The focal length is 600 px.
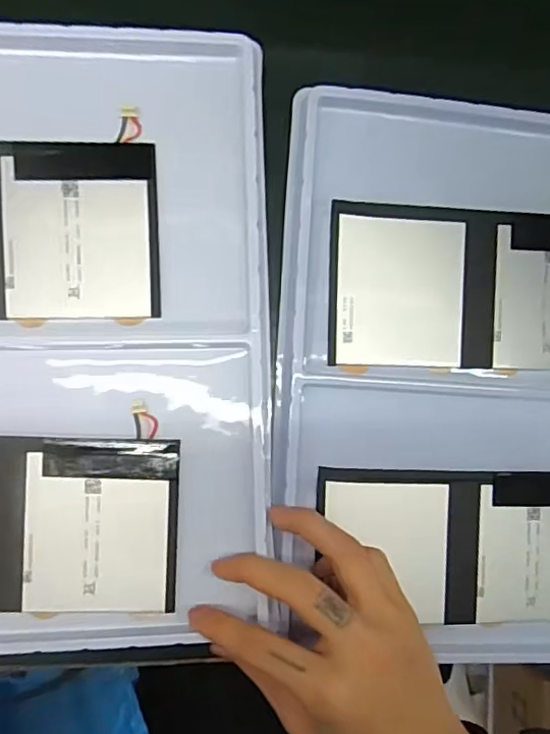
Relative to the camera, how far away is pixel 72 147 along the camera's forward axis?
337mm

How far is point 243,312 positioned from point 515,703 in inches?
34.69

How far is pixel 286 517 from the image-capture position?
0.318 m

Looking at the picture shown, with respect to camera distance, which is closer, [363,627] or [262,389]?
[363,627]

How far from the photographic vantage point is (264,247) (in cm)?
33.6

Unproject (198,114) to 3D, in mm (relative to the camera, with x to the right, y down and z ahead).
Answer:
(-40, -131, 338)

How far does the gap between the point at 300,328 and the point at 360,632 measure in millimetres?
163

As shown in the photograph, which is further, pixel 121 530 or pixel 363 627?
pixel 121 530

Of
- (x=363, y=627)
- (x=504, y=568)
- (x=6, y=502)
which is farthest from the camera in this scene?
(x=504, y=568)

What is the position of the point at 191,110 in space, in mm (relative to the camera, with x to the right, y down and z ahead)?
(-43, -134, 338)

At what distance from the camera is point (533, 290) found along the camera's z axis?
0.357 m

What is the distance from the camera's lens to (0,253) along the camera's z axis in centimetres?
32.4

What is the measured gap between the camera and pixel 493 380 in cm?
35.5

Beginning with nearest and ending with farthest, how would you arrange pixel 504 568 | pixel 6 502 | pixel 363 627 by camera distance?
pixel 363 627, pixel 6 502, pixel 504 568

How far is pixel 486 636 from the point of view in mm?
335

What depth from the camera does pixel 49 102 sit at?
0.334 m

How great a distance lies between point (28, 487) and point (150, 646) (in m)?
0.105

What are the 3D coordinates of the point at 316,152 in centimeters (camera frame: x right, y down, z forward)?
(2.3, -11.7, 34.8)

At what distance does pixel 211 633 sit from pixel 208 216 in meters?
0.219

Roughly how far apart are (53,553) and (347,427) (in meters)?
0.175

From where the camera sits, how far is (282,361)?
34.8cm

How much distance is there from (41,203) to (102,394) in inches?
4.08
